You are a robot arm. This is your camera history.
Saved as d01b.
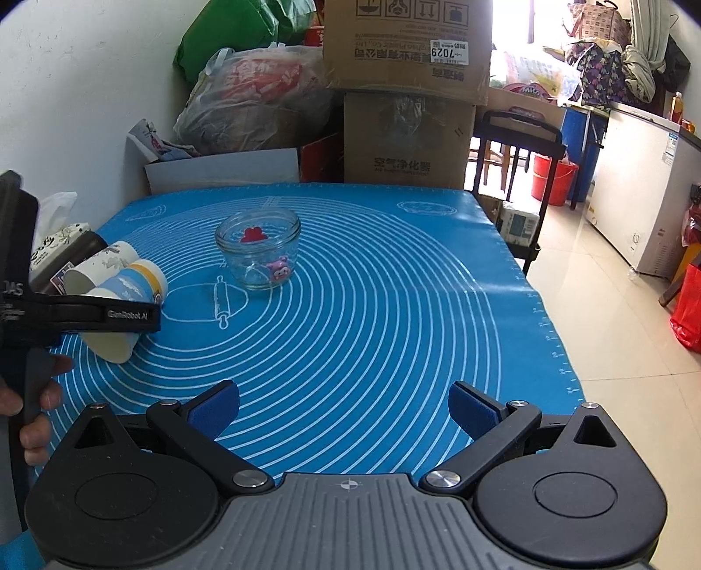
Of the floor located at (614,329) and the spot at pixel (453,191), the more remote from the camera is the floor located at (614,329).
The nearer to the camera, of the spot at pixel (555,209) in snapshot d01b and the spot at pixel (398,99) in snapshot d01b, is the spot at pixel (398,99) in snapshot d01b.
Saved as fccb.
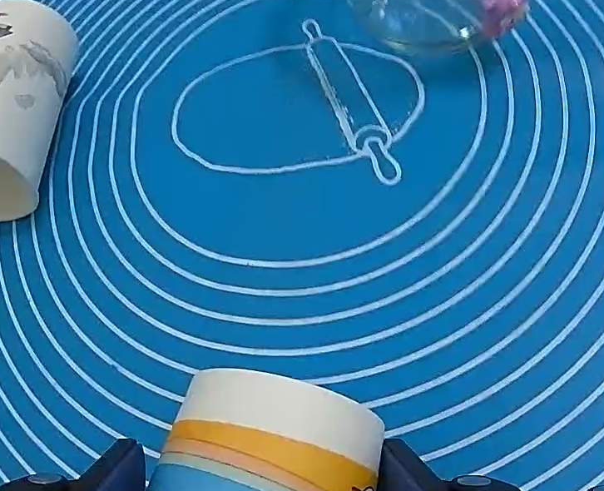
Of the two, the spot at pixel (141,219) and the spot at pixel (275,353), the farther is the spot at pixel (141,219).
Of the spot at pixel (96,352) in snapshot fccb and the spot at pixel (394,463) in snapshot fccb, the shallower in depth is the spot at pixel (394,463) in snapshot fccb.
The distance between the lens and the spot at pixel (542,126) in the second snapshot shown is 7.9 inches.
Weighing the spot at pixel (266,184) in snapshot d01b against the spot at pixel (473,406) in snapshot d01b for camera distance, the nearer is the spot at pixel (473,406) in snapshot d01b.
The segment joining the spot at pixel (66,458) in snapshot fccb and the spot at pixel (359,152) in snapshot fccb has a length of 5.7 inches.
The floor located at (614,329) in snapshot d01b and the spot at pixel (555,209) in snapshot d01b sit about 47.9 inches from each other.
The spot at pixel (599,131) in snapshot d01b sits 56.6 inches from the camera.
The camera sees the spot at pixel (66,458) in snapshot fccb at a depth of 7.5 inches.
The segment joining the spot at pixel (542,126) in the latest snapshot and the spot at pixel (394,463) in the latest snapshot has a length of 5.4 inches.
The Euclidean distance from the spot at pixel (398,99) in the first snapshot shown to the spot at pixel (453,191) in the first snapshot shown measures 7.7 inches.
